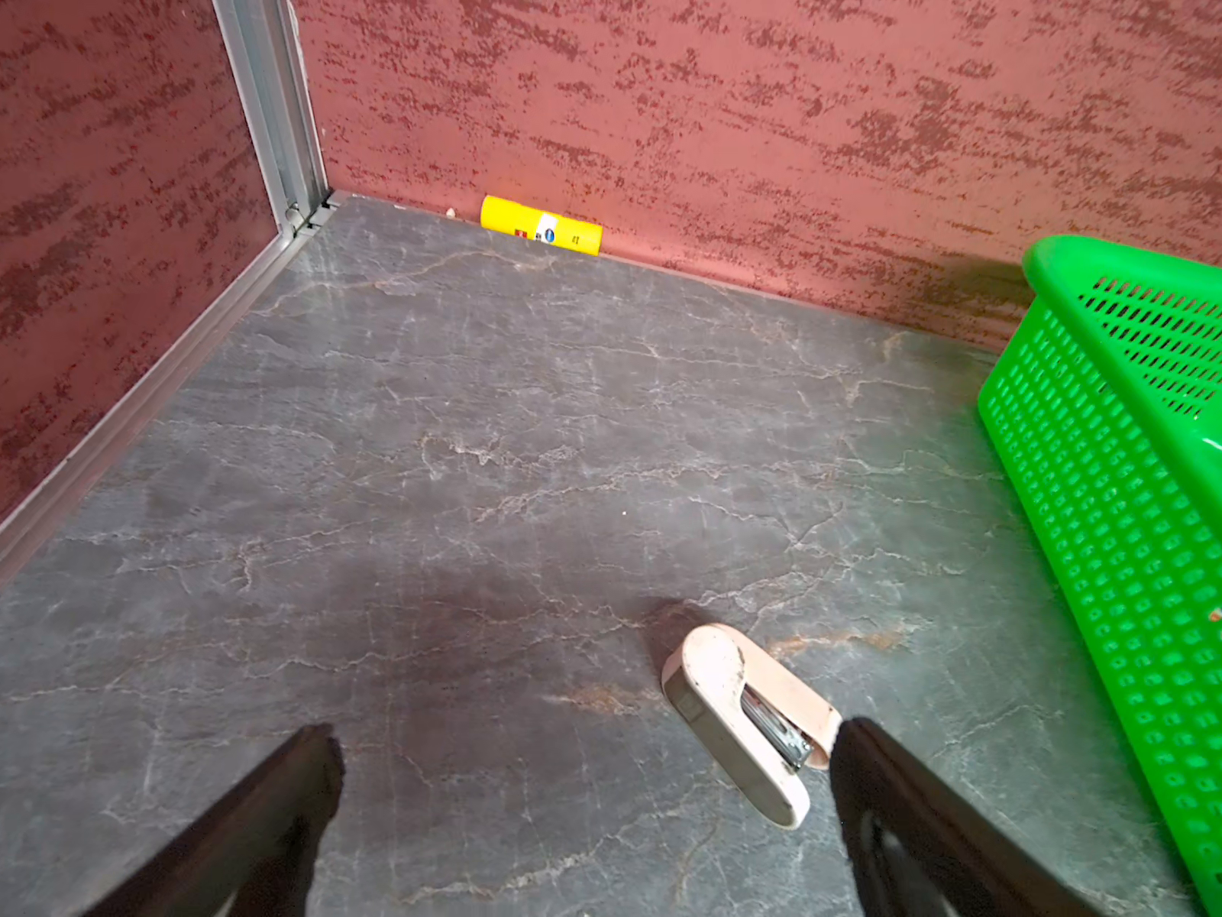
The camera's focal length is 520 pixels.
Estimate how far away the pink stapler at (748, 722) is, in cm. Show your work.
True size ≈ 4.2 cm
Edge pixels: (717, 761), (790, 671)
Apparent size = √((790 - 717)² + (761 - 671)²) = 116 px
Depth = focal length · true size / apparent size = 520 · 4.2 / 116 = 18.8 cm
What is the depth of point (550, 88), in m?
0.362
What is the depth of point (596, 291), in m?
0.375
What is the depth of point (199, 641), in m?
0.197
